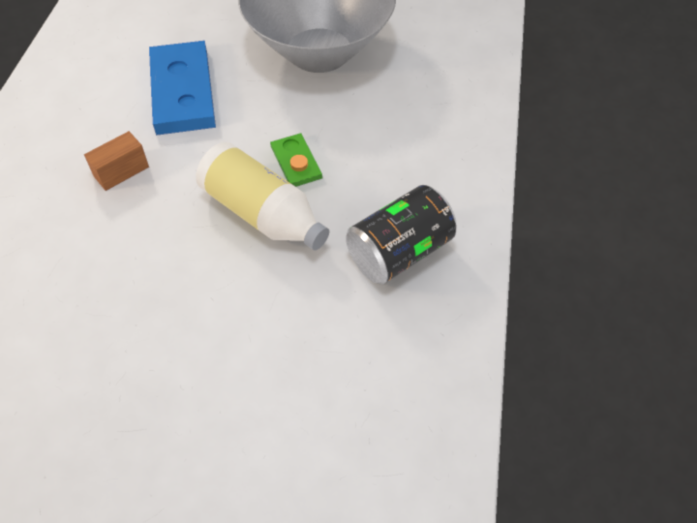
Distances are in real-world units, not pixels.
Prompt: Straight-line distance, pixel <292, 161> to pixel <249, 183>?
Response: About 10.2 cm.

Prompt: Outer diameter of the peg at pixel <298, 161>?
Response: About 2.2 cm.

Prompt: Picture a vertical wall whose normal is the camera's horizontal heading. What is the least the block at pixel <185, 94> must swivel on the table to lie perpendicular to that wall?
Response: About 11 degrees.

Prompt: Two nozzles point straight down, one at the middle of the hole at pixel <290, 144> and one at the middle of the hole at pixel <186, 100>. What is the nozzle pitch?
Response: About 15.9 cm.

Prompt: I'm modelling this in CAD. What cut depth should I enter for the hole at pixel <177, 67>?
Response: About 0.5 cm.

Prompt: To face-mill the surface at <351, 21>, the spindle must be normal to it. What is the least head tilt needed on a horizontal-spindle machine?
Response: About 37 degrees.

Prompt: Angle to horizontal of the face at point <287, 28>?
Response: About 53 degrees.

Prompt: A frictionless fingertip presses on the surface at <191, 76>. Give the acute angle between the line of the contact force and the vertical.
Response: About 0 degrees.

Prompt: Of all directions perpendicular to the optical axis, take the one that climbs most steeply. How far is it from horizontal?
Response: About 34 degrees.

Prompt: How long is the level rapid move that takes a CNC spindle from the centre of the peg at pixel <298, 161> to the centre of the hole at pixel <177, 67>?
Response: About 24.5 cm.

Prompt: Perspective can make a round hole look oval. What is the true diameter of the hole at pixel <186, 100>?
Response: About 2.3 cm.

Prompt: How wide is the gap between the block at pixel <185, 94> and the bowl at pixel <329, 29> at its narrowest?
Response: About 8.3 cm.

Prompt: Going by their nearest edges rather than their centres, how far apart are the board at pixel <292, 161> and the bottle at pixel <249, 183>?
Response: About 2.4 cm.

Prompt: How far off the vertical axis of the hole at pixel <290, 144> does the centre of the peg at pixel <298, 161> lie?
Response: About 3.7 cm.

